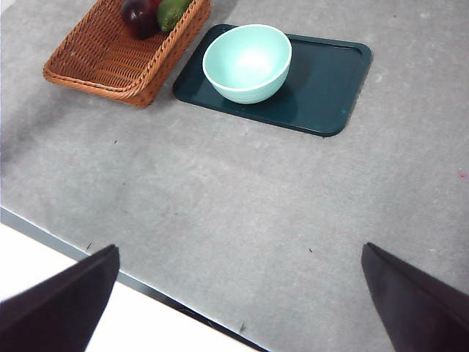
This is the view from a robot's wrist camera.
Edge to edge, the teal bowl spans 0.118 metres.
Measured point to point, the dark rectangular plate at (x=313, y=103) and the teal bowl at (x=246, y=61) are 0.119 metres apart.
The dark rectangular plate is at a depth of 0.450 metres.
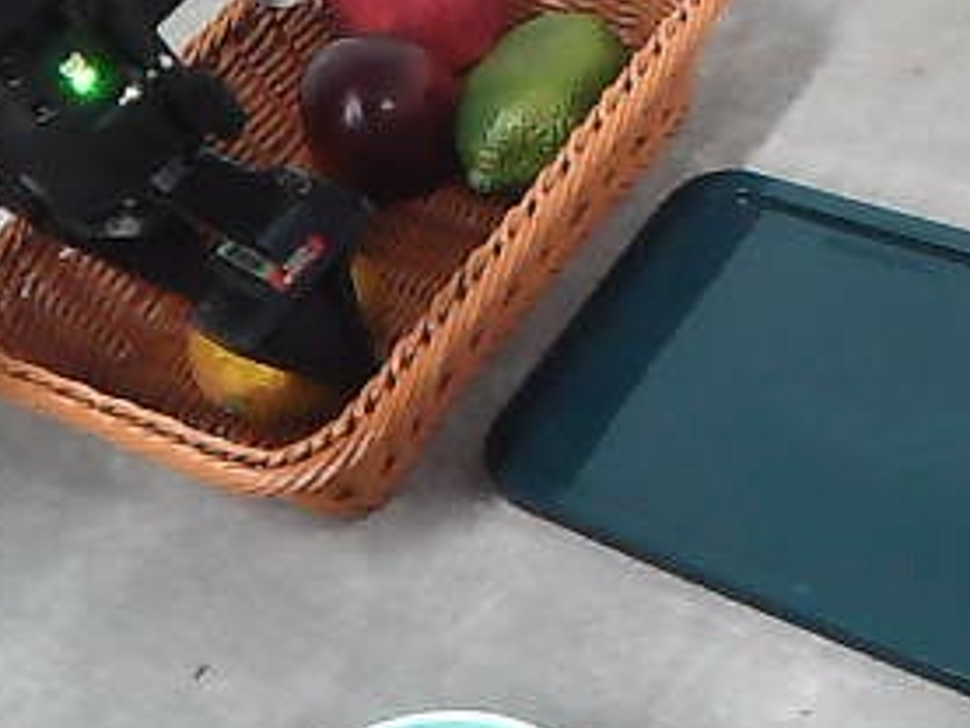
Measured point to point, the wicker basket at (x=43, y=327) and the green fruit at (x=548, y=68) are 0.205 metres apart.
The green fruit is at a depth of 0.562 metres.
